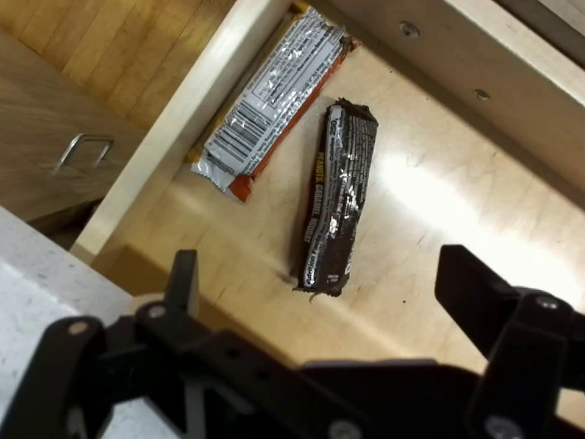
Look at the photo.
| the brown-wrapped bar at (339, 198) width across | 3.5 cm |
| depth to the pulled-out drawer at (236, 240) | 30.8 cm |
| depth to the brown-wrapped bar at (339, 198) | 27.1 cm |
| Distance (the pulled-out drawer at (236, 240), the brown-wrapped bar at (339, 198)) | 7.8 cm |
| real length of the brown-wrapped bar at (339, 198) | 12.0 cm |
